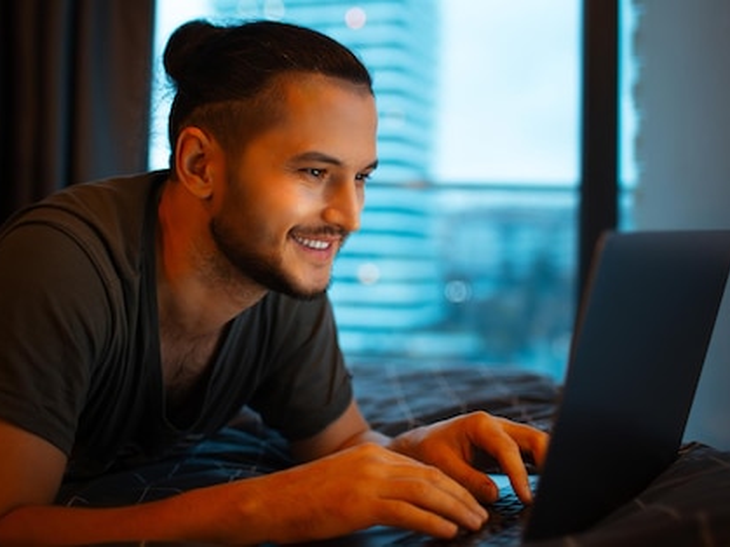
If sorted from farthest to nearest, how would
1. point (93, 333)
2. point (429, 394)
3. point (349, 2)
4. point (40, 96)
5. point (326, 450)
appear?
point (349, 2)
point (40, 96)
point (429, 394)
point (326, 450)
point (93, 333)

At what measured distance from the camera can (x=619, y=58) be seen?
8.46ft

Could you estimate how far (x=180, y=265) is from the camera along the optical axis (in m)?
1.19

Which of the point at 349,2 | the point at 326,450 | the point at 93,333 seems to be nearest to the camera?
the point at 93,333

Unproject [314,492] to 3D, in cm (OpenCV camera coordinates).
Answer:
(-5, 21, 84)

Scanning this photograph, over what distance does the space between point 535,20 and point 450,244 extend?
975mm

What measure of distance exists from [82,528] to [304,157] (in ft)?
1.64

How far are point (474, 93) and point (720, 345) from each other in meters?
2.24

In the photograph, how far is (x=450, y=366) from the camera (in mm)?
2104

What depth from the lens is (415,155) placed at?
363 cm

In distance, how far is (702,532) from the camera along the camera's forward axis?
0.65 m

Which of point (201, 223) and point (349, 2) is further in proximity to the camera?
point (349, 2)

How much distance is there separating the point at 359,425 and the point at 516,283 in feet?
8.27

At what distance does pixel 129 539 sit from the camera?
33.0 inches

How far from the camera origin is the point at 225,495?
857 mm

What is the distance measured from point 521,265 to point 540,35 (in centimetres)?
97

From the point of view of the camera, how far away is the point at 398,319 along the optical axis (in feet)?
12.1

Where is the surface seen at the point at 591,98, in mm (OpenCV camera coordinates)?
(661, -512, 2582)

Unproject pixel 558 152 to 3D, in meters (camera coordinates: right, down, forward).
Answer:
(0.79, -0.50, 3.61)

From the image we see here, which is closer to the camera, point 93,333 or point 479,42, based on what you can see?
point 93,333

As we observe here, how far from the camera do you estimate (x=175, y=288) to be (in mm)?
1193

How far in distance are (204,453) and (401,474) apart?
682 mm

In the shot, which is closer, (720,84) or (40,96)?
(720,84)
